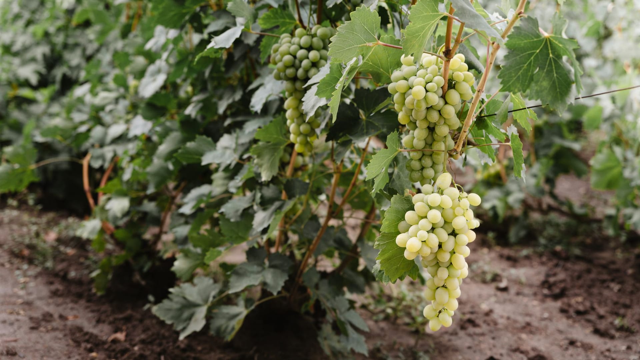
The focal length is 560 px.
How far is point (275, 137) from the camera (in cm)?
111.0
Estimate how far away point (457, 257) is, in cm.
78.7
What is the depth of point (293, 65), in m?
0.99
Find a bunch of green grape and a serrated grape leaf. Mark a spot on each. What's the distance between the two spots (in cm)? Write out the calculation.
Bunch of green grape: at (440, 244), depth ≈ 80.1 cm
Serrated grape leaf: at (539, 65), depth ≈ 78.4 cm
Offset in the image plane ≈ 28.7 cm
Depth offset = 80.1 − 78.4 = 1.7 cm
Total distance = √(offset in the image plane² + depth offset²) = √(28.7² + 1.7²) = 28.8 cm
